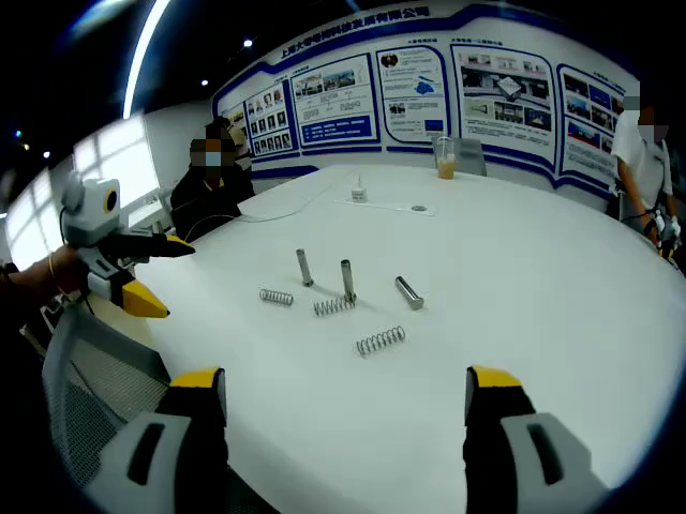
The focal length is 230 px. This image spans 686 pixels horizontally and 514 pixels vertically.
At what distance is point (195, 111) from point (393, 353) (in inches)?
212.21

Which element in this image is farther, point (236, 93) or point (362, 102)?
point (236, 93)

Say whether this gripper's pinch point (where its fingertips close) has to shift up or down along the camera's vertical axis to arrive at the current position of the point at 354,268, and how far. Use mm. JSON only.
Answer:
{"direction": "up", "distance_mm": 56}

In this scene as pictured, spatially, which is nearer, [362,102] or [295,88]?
[362,102]

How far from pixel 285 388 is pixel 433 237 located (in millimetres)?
363

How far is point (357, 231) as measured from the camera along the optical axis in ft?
1.522

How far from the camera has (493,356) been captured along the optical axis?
189mm

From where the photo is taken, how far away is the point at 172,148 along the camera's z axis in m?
2.975

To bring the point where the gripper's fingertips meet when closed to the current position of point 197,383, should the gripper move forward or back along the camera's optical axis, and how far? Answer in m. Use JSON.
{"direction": "back", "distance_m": 0.047}

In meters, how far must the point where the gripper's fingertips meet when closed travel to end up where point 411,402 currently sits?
0.093

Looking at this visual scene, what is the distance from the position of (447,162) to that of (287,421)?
0.915m

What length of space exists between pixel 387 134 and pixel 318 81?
1.116 m

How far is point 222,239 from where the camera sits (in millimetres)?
536

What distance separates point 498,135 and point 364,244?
200.2cm

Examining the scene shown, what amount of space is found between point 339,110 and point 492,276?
2607mm

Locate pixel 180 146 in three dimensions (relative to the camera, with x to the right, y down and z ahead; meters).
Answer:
(-3.323, -2.373, 3.113)

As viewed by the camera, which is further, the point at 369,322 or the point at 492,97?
the point at 492,97

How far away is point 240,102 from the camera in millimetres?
2826

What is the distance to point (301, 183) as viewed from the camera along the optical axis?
3.045 ft

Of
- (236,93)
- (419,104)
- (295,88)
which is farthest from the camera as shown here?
(236,93)

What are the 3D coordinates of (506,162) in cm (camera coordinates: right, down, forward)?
(145.9, -93.9, 152.1)

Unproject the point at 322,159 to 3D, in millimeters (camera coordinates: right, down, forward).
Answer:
(-326, -1388, 2715)

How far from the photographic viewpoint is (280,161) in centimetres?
314.3

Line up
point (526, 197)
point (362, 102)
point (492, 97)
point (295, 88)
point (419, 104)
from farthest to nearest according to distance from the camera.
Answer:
point (295, 88) → point (362, 102) → point (419, 104) → point (492, 97) → point (526, 197)

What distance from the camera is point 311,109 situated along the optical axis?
91.55 inches

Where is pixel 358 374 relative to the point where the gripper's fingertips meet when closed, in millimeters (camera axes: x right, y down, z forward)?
(7, 46, 78)

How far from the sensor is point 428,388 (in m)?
0.178
